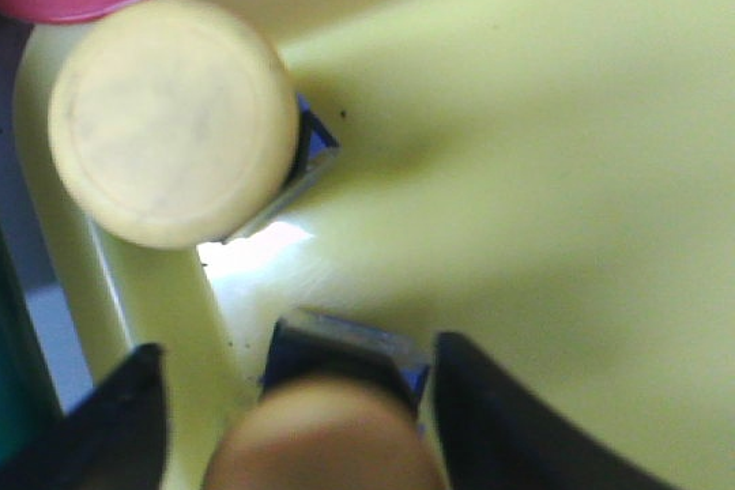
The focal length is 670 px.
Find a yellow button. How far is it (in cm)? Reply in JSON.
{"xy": [173, 117], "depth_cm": 10.0}
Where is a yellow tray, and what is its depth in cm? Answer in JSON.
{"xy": [515, 63], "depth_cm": 17.0}
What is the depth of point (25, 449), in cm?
8.1
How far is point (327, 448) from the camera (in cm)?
9.7
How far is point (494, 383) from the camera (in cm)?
9.4
